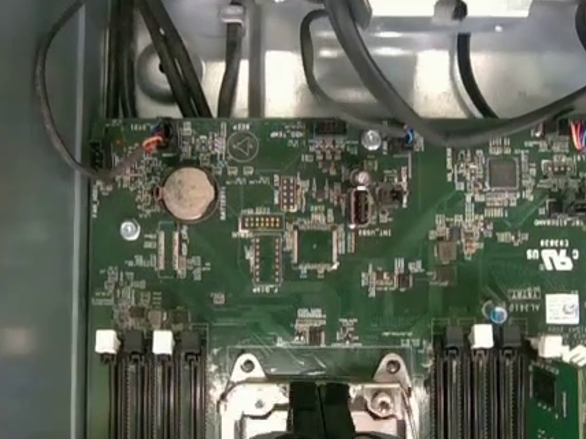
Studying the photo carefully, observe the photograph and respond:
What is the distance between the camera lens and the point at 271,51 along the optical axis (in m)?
0.227

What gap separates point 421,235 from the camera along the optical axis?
0.212 meters

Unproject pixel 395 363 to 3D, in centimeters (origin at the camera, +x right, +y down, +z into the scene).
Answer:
(3.9, 5.5, 21.2)

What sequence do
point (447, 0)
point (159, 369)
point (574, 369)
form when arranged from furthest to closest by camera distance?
point (159, 369) > point (574, 369) > point (447, 0)

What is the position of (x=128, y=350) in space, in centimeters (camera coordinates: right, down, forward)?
(-5.9, 4.7, 19.4)

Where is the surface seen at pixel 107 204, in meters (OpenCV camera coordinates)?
(-0.073, -0.006, 0.212)

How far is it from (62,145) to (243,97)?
7.9 centimetres

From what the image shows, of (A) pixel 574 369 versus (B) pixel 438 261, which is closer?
(A) pixel 574 369

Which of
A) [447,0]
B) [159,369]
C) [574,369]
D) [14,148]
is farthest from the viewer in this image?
[159,369]

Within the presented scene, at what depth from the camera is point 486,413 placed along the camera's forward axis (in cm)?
20.9

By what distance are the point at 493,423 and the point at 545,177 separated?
9.7 centimetres

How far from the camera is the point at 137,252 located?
0.696ft

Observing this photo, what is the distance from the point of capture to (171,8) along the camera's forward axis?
23.0cm

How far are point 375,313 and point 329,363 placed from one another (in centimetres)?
2.6

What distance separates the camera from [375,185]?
21.2cm

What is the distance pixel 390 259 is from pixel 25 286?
0.129 meters

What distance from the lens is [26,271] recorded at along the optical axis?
0.169m

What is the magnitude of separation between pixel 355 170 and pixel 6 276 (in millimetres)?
126

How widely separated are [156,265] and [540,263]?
0.149 metres

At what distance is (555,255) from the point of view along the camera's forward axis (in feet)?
0.696

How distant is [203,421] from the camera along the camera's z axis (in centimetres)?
20.9

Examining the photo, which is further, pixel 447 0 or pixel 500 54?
pixel 500 54
